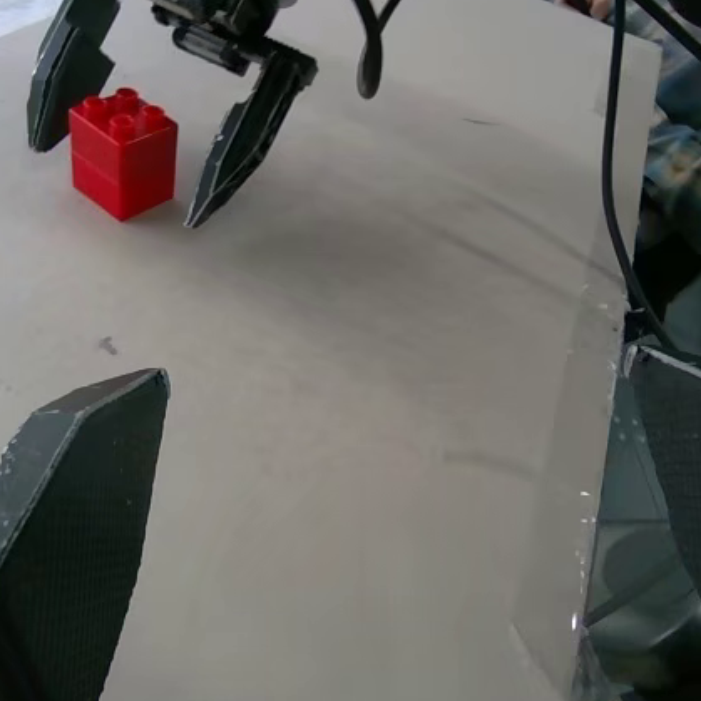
Query: need width of the red cube
[a] 2.9 centimeters
[b] 4.2 centimeters
[c] 1.9 centimeters
[d] 6.2 centimeters
Result: b
